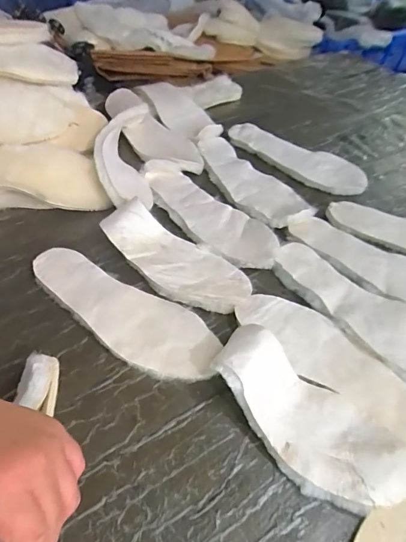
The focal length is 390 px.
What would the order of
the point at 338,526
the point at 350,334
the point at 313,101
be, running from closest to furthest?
the point at 338,526 < the point at 350,334 < the point at 313,101

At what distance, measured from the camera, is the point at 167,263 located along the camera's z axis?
53.8cm

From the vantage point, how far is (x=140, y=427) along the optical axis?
40.3cm

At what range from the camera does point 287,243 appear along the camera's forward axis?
57.1 cm

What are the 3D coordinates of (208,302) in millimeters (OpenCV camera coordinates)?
(7, 40, 495)

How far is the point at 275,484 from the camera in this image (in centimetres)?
37.5

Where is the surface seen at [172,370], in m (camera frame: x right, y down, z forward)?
(-0.034, 0.111, 0.438)

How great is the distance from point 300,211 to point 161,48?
2.085ft

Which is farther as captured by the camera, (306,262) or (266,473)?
(306,262)

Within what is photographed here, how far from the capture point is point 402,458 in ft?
1.220

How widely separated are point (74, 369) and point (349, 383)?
0.304m

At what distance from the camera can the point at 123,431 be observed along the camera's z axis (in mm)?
398

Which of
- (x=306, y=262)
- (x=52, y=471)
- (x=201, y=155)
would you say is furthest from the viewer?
(x=201, y=155)

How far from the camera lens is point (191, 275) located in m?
0.532

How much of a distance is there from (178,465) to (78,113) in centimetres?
54.7

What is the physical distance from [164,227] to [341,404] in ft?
1.072

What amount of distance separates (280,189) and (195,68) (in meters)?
0.477

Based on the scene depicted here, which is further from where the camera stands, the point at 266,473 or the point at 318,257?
the point at 318,257

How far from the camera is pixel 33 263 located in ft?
1.683

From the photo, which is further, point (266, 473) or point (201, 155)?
point (201, 155)

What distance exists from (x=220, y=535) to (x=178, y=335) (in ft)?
0.654

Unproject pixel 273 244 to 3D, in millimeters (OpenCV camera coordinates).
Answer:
(100, -37, 556)

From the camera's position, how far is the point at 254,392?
0.394m
